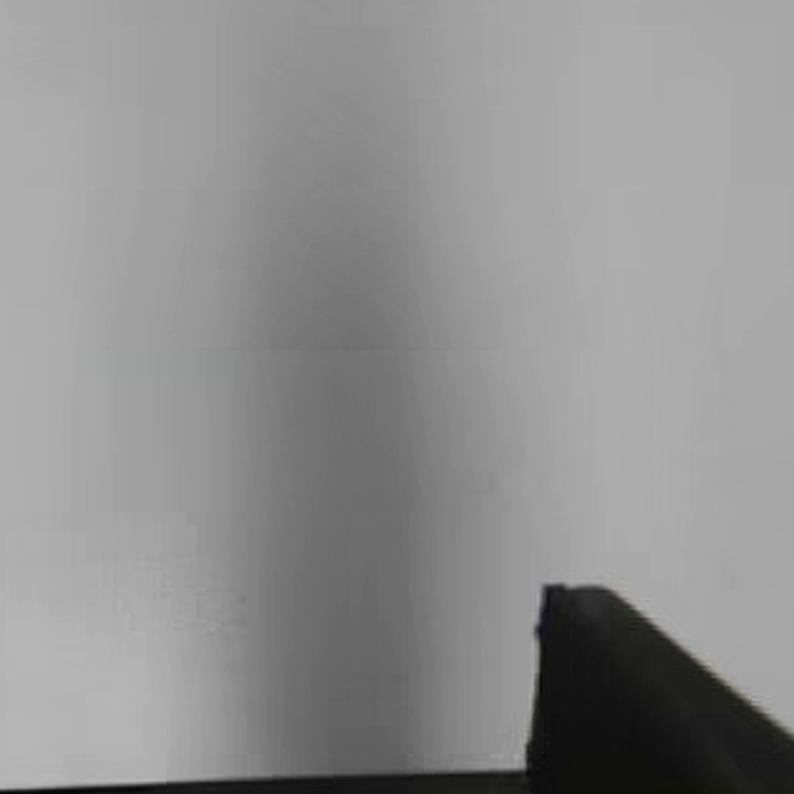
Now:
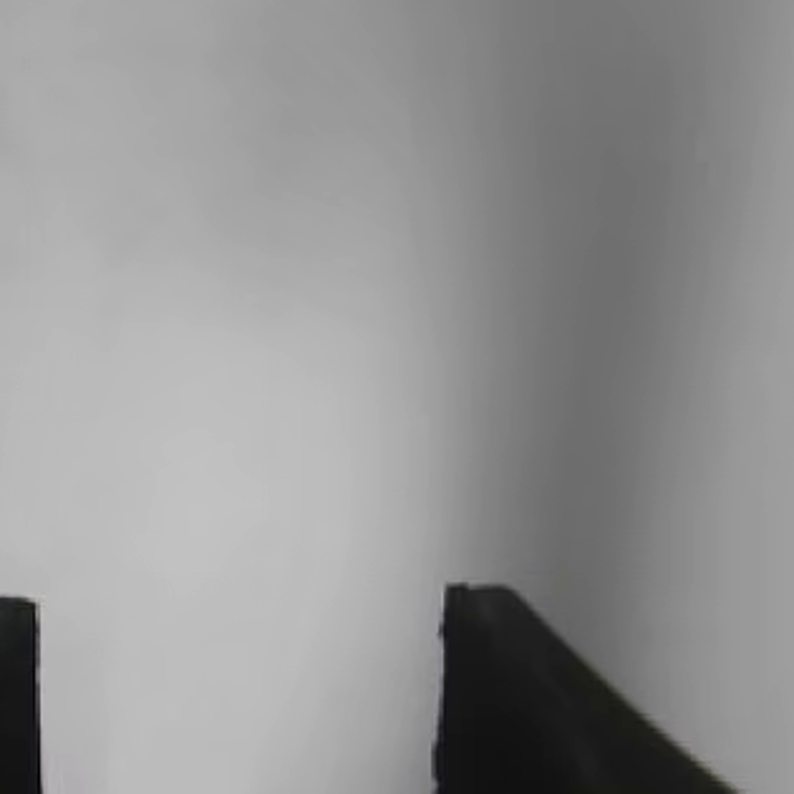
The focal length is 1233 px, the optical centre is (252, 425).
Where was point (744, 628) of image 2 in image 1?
[487, 516]
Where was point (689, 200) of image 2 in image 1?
[375, 143]
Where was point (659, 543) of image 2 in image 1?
[399, 442]
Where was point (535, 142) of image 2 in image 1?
[244, 105]
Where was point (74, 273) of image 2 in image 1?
out of view
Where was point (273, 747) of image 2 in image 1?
[64, 693]
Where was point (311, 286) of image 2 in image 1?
[66, 236]
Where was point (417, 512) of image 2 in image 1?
[181, 436]
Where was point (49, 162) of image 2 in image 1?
out of view
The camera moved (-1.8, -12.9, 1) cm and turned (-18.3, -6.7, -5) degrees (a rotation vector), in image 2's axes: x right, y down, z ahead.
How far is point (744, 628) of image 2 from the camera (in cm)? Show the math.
Match in image 1: (487, 516)
Lens distortion: small
With the camera's turn undone = (487, 516) rotated by (18.3, 6.7, 5) degrees = (658, 141)
Disparity in y = 141 − 628 = -487 px
Pixels from centre = 141 − 425 = -284 px
Depth = (focal length × move down − pixels from centre × move ahead) ÷ disparity = (1233 × (-12.9) − (-284) × 1) ÷ (-487) = (-15905.7 − (-284)) ÷ (-487) = -15621.7 ÷ (-487) = 32.1 cm
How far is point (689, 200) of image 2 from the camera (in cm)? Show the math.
Match in image 1: (375, 143)
Lens distortion: small
With the camera's turn undone = (375, 143) rotated by (18.3, 6.7, 5) degrees = (599, -312)
Disparity in y = -312 − 200 = -512 px
Pixels from centre = -312 − 425 = -737 px
Depth = (focal length × move down − pixels from centre × move ahead) ÷ disparity = (1233 × (-12.9) − (-737) × 1) ÷ (-512) = (-15905.7 − (-737)) ÷ (-512) = -15168.7 ÷ (-512) = 29.6 cm
